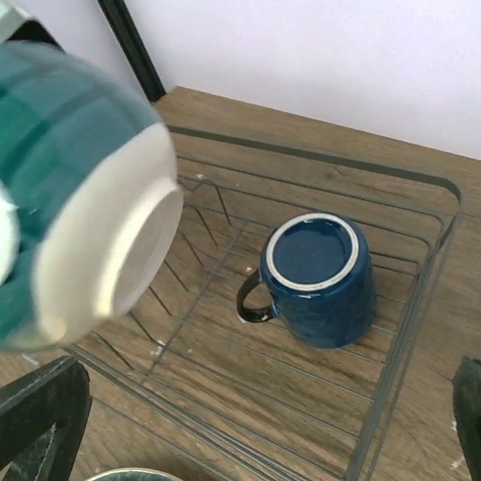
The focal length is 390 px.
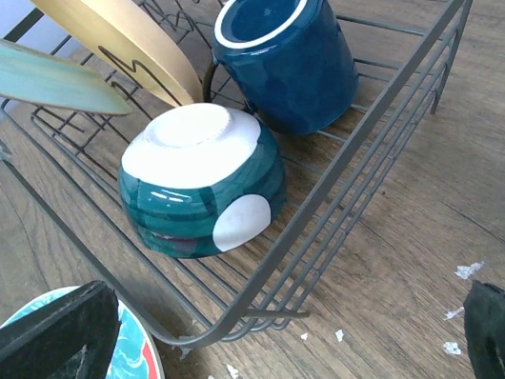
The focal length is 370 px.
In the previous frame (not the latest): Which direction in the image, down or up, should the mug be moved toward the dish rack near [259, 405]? down
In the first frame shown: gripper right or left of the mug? left
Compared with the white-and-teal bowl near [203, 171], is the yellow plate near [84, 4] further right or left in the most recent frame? left
